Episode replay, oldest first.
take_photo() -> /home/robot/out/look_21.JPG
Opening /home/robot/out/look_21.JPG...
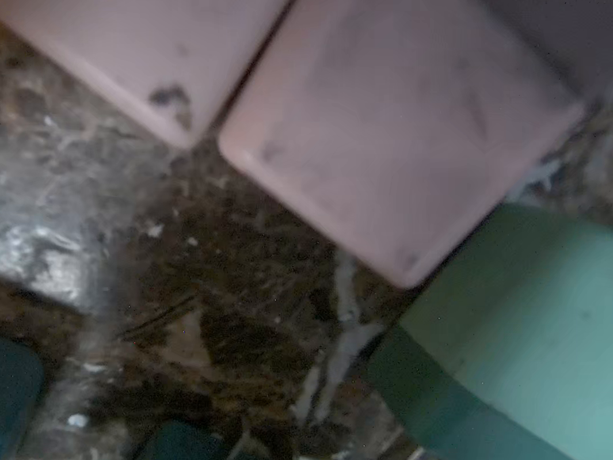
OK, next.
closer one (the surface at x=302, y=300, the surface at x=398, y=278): The surface at x=398, y=278.
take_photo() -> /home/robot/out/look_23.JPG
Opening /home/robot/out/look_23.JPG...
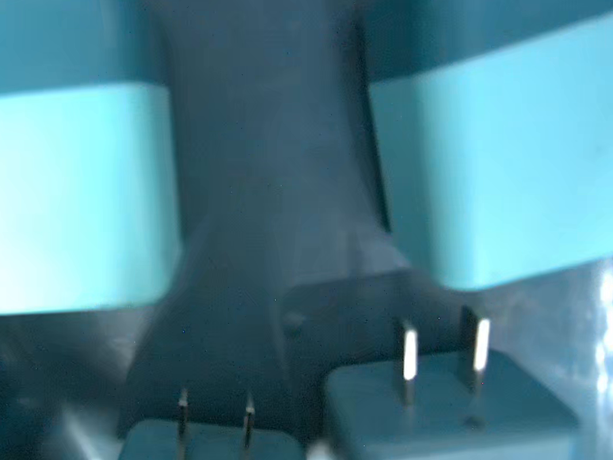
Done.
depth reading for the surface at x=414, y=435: 8 cm.
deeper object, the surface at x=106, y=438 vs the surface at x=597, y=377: The surface at x=597, y=377.
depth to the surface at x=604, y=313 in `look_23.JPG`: 11 cm.
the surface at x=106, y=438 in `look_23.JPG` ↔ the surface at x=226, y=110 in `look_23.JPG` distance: 9 cm.
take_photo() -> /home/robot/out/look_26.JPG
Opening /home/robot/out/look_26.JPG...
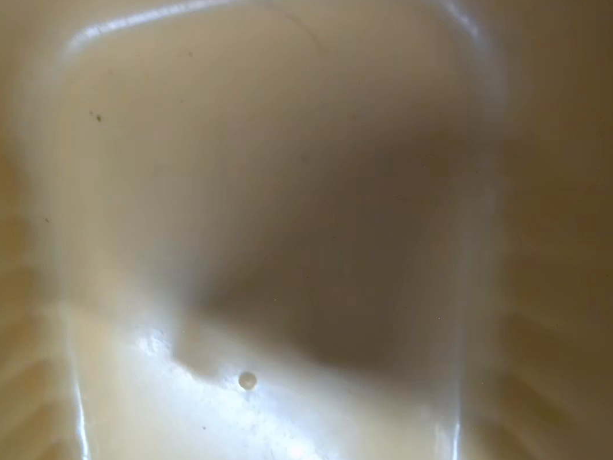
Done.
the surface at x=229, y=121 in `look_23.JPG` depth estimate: 7 cm.
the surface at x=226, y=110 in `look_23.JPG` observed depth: 7 cm.
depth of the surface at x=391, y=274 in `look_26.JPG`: 12 cm.
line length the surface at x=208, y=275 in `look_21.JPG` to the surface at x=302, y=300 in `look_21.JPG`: 2 cm.
